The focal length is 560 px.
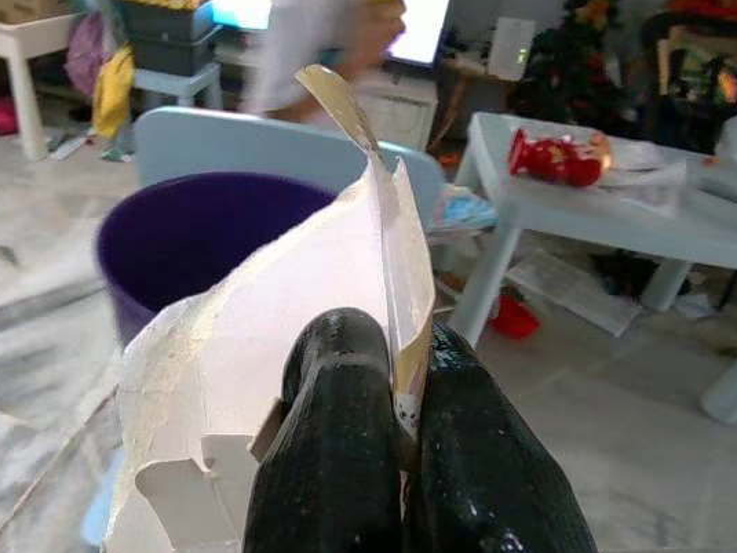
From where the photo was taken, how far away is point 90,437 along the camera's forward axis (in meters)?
0.963

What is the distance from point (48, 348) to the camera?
1107 millimetres

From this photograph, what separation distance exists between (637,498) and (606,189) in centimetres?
58.8

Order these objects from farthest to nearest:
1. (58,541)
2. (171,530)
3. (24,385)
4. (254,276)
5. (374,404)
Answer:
(24,385), (58,541), (254,276), (171,530), (374,404)

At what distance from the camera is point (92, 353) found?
3.661 feet

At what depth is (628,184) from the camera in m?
1.137

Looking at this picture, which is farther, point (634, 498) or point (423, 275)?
point (634, 498)

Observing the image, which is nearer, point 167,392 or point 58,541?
point 167,392

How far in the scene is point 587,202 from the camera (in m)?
1.037

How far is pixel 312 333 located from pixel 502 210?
3.147 ft

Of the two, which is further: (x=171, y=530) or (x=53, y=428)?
(x=53, y=428)

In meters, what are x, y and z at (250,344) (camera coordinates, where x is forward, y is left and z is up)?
(0.135, 0.029, -0.016)

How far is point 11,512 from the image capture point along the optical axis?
2.766ft

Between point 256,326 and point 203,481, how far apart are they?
0.038 m

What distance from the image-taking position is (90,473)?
2.996 ft

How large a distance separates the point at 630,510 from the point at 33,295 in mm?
1300

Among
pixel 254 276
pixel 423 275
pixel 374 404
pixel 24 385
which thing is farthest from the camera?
pixel 24 385

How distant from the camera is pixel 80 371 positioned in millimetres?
1075

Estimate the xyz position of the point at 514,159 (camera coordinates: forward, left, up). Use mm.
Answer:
(1076, -274, 221)

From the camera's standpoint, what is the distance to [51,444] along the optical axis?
94.2 cm

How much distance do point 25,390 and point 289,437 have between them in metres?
1.165

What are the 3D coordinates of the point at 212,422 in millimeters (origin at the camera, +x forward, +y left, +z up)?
(126, 36, -34)

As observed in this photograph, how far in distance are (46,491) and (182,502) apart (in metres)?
0.952
